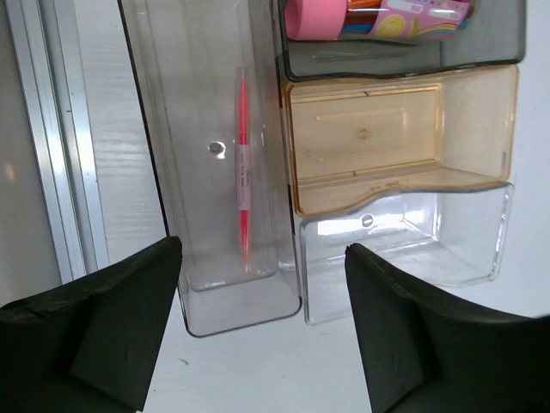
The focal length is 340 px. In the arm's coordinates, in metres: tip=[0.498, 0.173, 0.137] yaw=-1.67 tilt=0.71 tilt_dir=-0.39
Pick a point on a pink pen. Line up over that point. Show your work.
Pink pen: at (243, 146)
Going straight down, the gripper lands at: (231, 201)
Error right in the picture ≈ 0.010 m
Error up in the picture ≈ 0.041 m
Picture right, in the arm's axes = (cos(yaw), sin(yaw)) = (cos(-1.67), sin(-1.67)) = (-0.099, -0.995)
Picture up, in the arm's axes = (-sin(yaw), cos(yaw)) = (0.995, -0.099)
Move = error right × picture right + error up × picture up = 0.010 × (-0.099, -0.995) + 0.041 × (0.995, -0.099) = (0.040, -0.014) m
Goal = tip + move = (0.498, 0.173) + (0.040, -0.014) = (0.538, 0.159) m
Distance to move = √(0.040² + (-0.014)²) = 0.042 m
Lined up already (within 0.02 m)? 0.042 ≥ 0.02, so no
